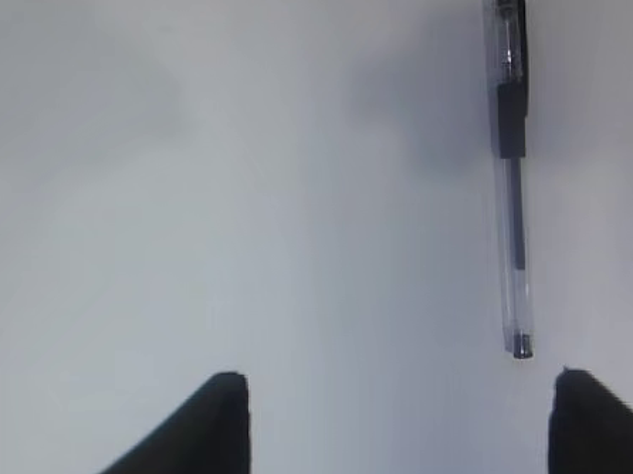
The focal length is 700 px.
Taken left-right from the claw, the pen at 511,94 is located 0.046 meters right.
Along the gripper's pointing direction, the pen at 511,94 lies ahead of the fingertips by 0.180 meters.
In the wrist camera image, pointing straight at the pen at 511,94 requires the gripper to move up.
